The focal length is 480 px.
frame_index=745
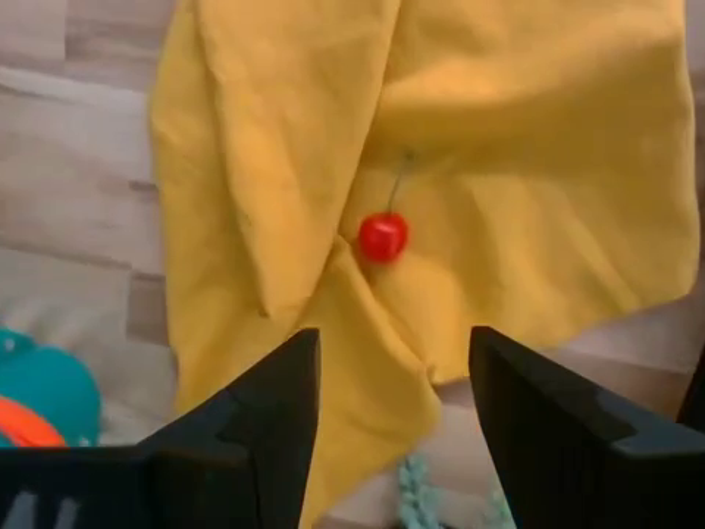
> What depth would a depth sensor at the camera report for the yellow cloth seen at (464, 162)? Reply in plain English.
230 millimeters.
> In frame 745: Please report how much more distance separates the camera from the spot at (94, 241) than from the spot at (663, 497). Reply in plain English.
About 210 millimeters further away.
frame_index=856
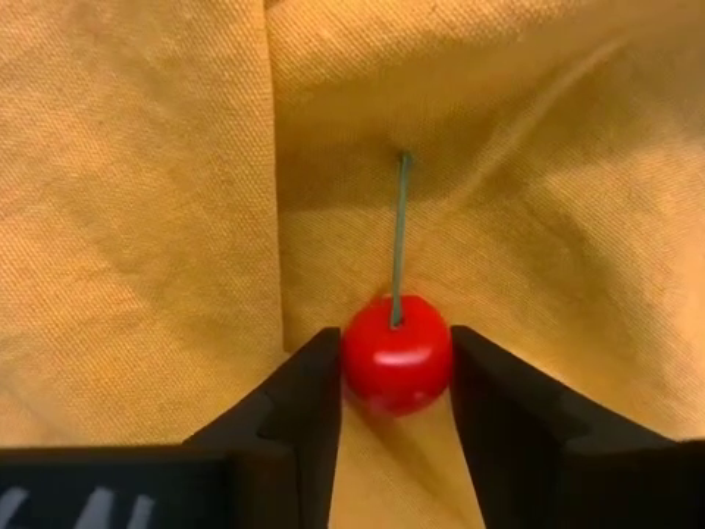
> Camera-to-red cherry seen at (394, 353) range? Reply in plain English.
That's 94 millimeters.
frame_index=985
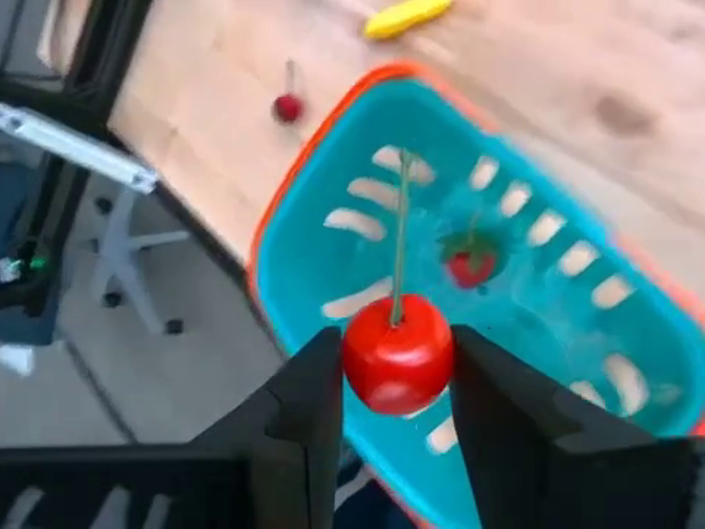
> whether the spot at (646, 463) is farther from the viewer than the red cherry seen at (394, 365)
no
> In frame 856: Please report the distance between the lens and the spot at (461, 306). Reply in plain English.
It's roughly 108 millimeters from the lens.
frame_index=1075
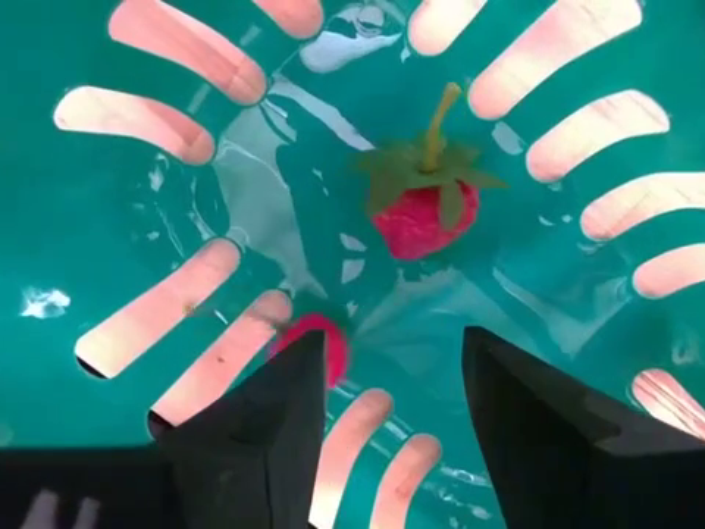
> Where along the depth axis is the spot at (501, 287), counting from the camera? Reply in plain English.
162 millimeters, roughly.
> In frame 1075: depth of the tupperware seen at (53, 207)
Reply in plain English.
122 millimeters or so.
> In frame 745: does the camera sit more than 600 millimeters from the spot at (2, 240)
no
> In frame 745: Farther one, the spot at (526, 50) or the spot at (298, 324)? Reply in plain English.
My answer is the spot at (298, 324).
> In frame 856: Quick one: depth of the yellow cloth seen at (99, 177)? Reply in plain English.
Close to 77 millimeters.
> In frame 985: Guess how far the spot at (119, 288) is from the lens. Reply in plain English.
1909 millimeters, roughly.
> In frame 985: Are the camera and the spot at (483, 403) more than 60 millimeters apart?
yes
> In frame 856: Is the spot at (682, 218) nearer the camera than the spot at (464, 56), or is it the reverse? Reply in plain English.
It looks like the spot at (464, 56) is nearer.
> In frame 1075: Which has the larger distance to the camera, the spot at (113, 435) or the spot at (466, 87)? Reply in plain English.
The spot at (466, 87) is the farther one.
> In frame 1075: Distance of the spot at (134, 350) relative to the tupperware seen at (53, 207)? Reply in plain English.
approx 44 millimeters
